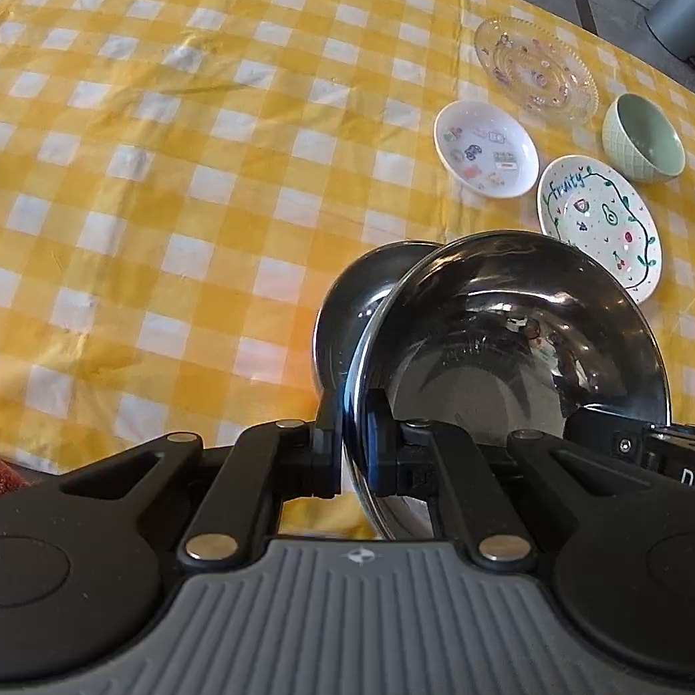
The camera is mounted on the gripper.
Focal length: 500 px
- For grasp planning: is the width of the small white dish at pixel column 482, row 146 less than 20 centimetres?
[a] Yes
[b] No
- [a]
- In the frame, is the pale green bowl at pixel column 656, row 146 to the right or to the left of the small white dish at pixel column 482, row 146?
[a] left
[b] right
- [b]
